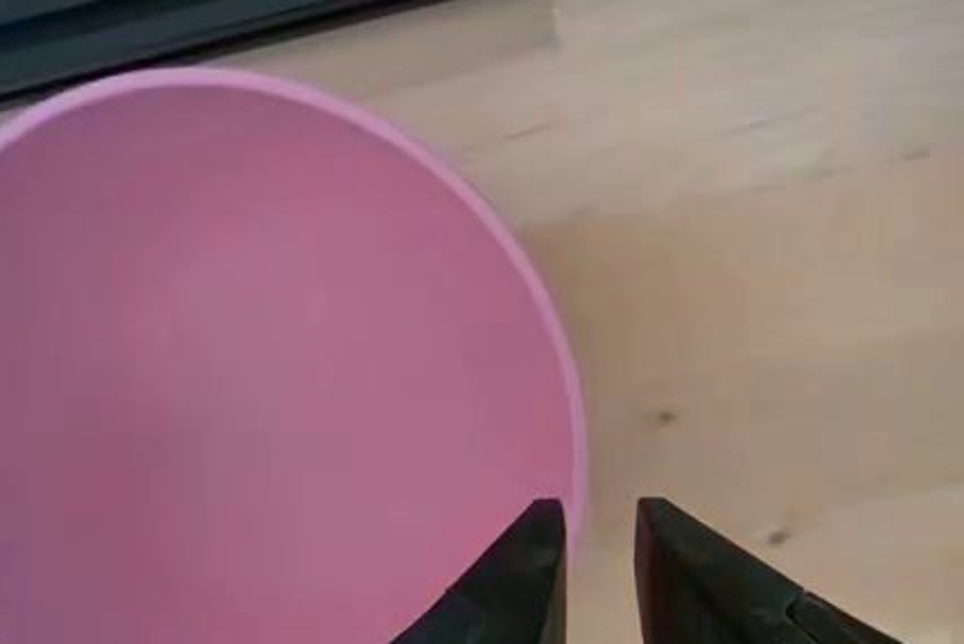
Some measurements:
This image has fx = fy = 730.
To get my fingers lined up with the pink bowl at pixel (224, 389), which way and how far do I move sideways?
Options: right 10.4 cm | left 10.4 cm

left 10.4 cm

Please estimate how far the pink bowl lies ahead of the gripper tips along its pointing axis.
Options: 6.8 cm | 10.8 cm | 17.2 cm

10.8 cm

